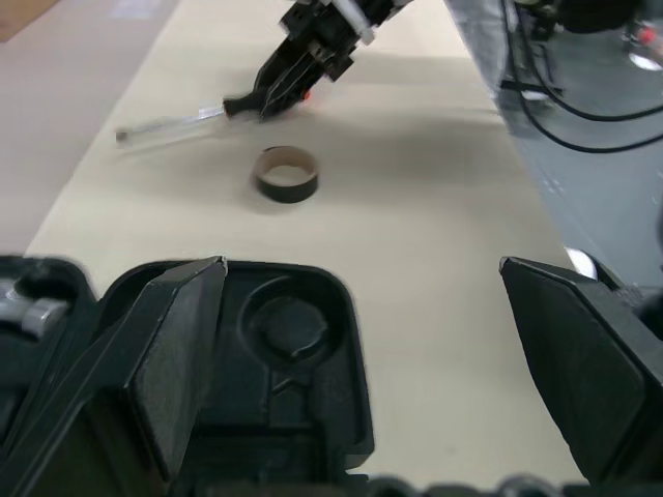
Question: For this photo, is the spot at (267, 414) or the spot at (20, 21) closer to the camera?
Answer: the spot at (267, 414)

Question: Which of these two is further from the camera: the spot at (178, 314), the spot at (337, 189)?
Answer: the spot at (337, 189)

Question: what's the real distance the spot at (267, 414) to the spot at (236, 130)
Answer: about 257 mm

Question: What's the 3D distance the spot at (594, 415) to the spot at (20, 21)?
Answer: about 641 mm

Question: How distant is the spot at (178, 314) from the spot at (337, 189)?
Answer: about 254 mm

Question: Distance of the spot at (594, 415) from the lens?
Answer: about 69 mm

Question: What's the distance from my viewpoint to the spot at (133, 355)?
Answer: about 62 mm

